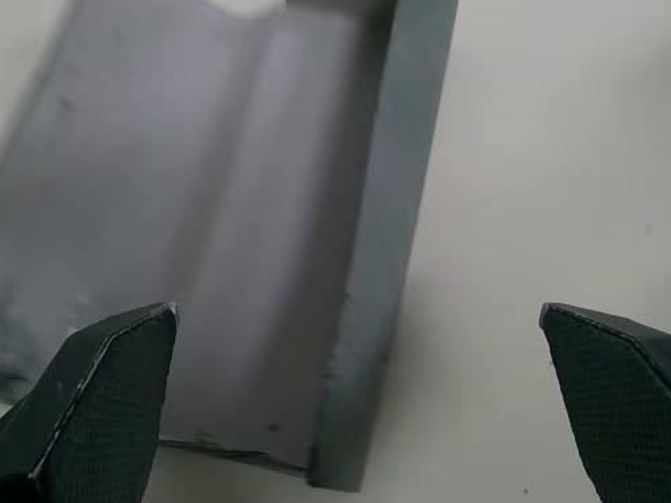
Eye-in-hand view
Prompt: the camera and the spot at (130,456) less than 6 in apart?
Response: Yep.

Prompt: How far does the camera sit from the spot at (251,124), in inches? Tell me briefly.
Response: The camera is separated from the spot at (251,124) by 7.6 in.

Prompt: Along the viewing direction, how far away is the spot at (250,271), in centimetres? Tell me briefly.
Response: The spot at (250,271) appears at a camera distance of 16.5 cm.

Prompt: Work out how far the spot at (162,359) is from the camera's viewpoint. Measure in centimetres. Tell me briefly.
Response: Along the camera's viewing axis, the spot at (162,359) is 9.1 cm out.

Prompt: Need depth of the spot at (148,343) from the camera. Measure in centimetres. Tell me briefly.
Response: The spot at (148,343) lies at roughly 8.5 cm from the camera.

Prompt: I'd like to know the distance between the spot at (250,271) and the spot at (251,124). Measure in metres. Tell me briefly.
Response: Measured in 3D, the distance from the spot at (250,271) to the spot at (251,124) is 0.058 m.

